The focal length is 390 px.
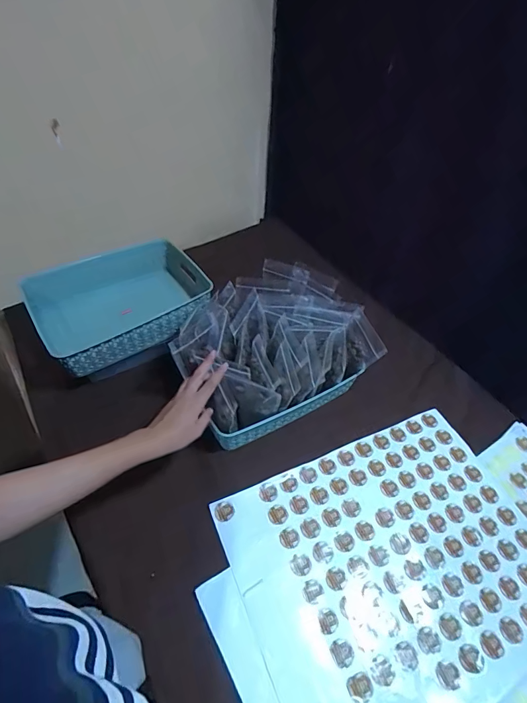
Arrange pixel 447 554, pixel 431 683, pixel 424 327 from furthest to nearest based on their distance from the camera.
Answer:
pixel 424 327 → pixel 447 554 → pixel 431 683

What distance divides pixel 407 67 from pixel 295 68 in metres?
0.31

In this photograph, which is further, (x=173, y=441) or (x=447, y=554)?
(x=447, y=554)

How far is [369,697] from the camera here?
48.7 cm

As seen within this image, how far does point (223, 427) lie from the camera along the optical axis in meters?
0.62

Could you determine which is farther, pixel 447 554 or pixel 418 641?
pixel 447 554

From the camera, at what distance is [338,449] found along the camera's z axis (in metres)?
0.70

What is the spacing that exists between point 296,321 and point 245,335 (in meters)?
0.09

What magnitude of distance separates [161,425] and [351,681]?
0.41 metres

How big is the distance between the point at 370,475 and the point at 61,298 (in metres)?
0.71

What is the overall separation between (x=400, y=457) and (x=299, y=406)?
21.0 centimetres

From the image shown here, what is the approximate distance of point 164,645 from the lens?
0.54m

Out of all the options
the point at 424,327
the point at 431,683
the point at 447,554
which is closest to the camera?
the point at 431,683

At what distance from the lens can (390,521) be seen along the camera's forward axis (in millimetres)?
626

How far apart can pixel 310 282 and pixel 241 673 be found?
2.026ft

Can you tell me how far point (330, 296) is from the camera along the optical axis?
744 mm

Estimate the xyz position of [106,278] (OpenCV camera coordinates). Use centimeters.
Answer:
(-33.7, -15.7, 82.9)

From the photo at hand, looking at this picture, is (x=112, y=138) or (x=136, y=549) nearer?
(x=112, y=138)

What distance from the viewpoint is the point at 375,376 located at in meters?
0.86

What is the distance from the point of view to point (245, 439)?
0.69m

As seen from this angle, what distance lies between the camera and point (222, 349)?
26.02 inches

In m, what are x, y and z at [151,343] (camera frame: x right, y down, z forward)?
(-0.216, -0.016, 0.745)

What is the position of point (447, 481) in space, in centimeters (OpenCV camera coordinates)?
(32.3, 22.8, 67.5)
